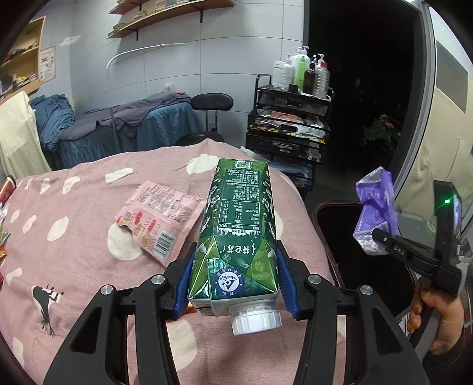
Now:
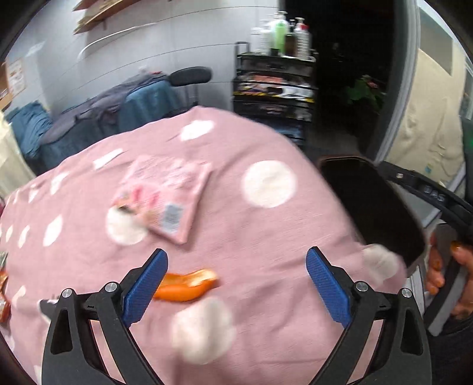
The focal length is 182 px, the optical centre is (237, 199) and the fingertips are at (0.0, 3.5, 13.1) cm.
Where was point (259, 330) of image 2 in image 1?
[217, 356]
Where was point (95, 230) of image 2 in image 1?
[97, 240]
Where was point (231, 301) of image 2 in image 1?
[197, 327]
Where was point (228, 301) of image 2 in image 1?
[195, 327]
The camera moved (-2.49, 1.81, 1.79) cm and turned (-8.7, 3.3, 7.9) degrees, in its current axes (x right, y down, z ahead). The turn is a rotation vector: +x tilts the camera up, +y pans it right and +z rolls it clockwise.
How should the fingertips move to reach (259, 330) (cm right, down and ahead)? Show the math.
In image 1: (217, 356)
Lens distortion: too large to triangulate
Depth ≈ 11.6 cm
Right of the camera ≈ 1.8 cm
Down from the camera ≈ 10.3 cm
Offset = (right, down, depth) − fingertips = (1.8, 10.3, 11.6) − (0.0, 3.5, 13.1) = (1.8, 6.8, -1.5) cm
Is that point where the fingertips would close? no
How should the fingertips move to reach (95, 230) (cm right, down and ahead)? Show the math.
In image 1: (97, 240)
Lens distortion: too large to triangulate
Depth ≈ 19.2 cm
Right of the camera ≈ -19.5 cm
Down from the camera ≈ 4.3 cm
Offset = (right, down, depth) − fingertips = (-19.5, 4.3, 19.2) − (0.0, 3.5, 13.1) = (-19.5, 0.8, 6.1) cm
Is that point where the fingertips would close? no
